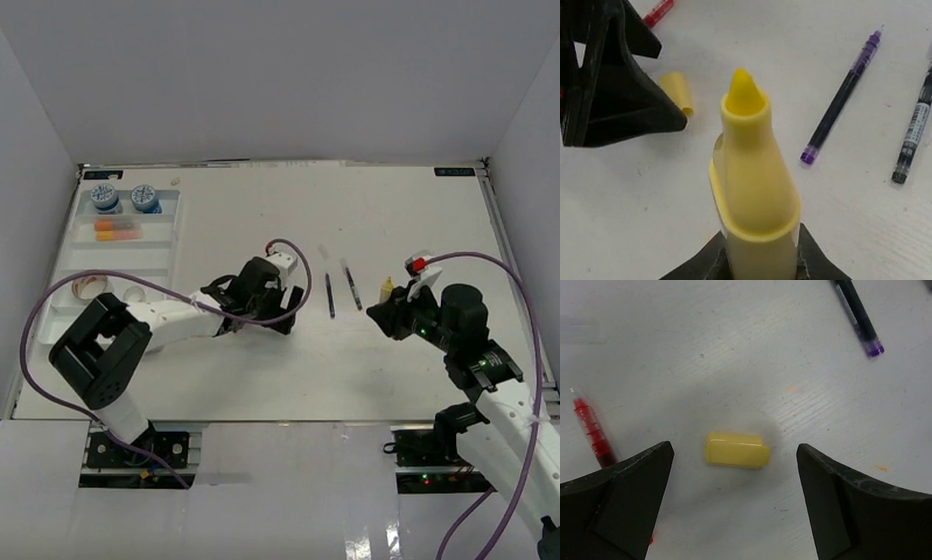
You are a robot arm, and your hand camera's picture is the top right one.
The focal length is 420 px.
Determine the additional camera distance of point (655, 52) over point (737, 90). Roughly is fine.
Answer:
32 cm
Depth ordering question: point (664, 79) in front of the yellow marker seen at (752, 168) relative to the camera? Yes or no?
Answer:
no
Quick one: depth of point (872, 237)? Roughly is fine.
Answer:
27 cm
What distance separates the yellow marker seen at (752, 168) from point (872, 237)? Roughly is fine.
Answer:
23 cm
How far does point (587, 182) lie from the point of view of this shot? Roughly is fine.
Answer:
37 cm
